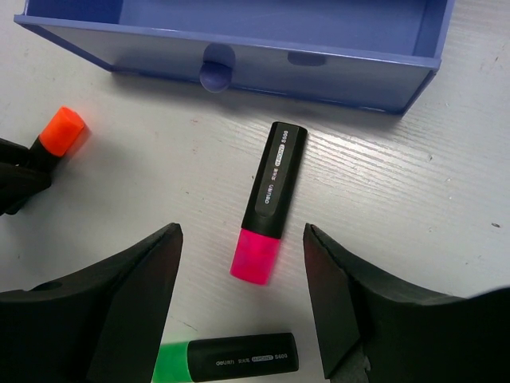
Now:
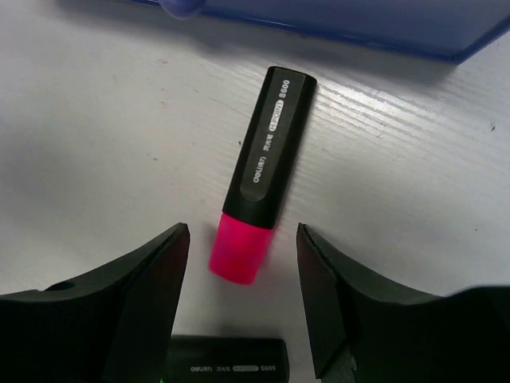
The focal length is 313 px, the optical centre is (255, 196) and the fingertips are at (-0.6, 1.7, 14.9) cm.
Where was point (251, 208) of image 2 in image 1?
[264, 223]
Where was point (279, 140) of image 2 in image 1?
[282, 172]
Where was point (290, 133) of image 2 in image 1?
[290, 167]
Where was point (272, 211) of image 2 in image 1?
[279, 225]
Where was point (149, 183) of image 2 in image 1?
[182, 212]
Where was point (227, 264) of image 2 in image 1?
[246, 269]
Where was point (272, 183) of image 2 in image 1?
[279, 203]
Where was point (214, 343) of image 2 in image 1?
[236, 340]
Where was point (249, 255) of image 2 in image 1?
[262, 261]
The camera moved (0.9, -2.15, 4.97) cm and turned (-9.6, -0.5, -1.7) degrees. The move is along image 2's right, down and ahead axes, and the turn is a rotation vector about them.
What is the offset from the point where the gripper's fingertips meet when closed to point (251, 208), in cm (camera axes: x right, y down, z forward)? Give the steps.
Same point in image 1: (264, 223)
Lens distortion: small
Corrected for the turn = (264, 223) rotated by (9.6, 0.5, 1.7) degrees = (267, 171)
Shift in y = 171 - 208 = -37 px
Pixels from centre = 171 - 196 = -25 px
Depth = (focal length · move down - pixels from centre · move ahead) / shift = (313 · (-2.15) - (-25) · 4.97) / (-37) = (-672.95 - (-124.25)) / (-37) = -548.7 / (-37) = 14.8 cm
Right of the camera = (x - centre x) · depth / focal length = (251 - 255) · 14.8 / 313 = -0.2 cm
Down from the camera = (y - centre y) · depth / focal length = (208 - 196) · 14.8 / 313 = 0.6 cm
Offset = (right, down, depth) - fingertips = (-0.2, 0.6, 14.8) - (-0.6, 1.7, 14.9) = (0.4, -1.1, -0.1) cm
If I closed now, would that point be between the fingertips? maybe
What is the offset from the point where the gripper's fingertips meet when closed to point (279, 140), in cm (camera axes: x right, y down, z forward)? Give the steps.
Same point in image 1: (282, 172)
Lens distortion: small
Corrected for the turn = (282, 172) rotated by (9.6, 0.5, 1.7) degrees = (287, 119)
Shift in y = 119 - 140 = -21 px
Pixels from centre = 119 - 196 = -77 px
Depth = (focal length · move down - pixels from centre · move ahead) / shift = (313 · (-2.15) - (-77) · 4.97) / (-21) = (-672.95 - (-382.69)) / (-21) = -290.26 / (-21) = 13.8 cm
Right of the camera = (x - centre x) · depth / focal length = (279 - 255) · 13.8 / 313 = 1.1 cm
Down from the camera = (y - centre y) · depth / focal length = (140 - 196) · 13.8 / 313 = -2.5 cm
Offset = (right, down, depth) - fingertips = (1.1, -2.5, 13.8) - (-0.6, 1.7, 14.9) = (1.7, -4.2, -1.1) cm
If I closed now, would that point be between the fingertips? no
